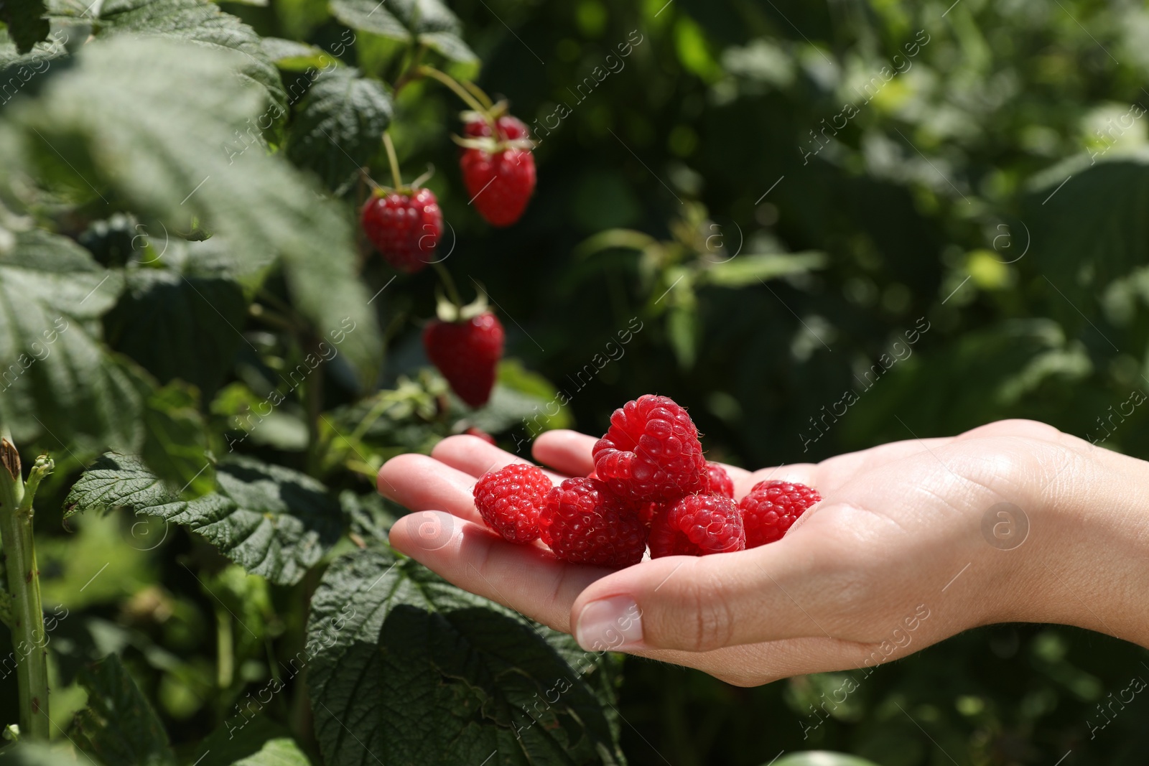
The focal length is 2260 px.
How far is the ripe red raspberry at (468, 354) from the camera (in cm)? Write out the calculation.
Endpoints: (478, 315), (478, 407)
Real size ≈ 2.2 cm
Apparent size = 407 - 315 = 92 px
Depth = focal length * real size / apparent size = 2260 * 2.2 / 92 = 54.0 cm
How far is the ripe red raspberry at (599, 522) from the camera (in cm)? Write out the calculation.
Endpoints: (539, 527), (644, 527)
Real size ≈ 2.4 cm
Apparent size = 644 - 539 = 105 px
Depth = focal length * real size / apparent size = 2260 * 2.4 / 105 = 51.7 cm
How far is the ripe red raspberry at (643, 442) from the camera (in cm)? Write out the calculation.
Endpoints: (592, 451), (702, 451)
Real size ≈ 2.5 cm
Apparent size = 702 - 592 = 110 px
Depth = focal length * real size / apparent size = 2260 * 2.5 / 110 = 51.4 cm
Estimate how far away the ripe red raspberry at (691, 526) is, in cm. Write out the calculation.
Endpoints: (648, 536), (744, 527)
Real size ≈ 2.2 cm
Apparent size = sqrt((744 - 648)^2 + (536 - 527)^2) = 96 px
Depth = focal length * real size / apparent size = 2260 * 2.2 / 96 = 51.8 cm
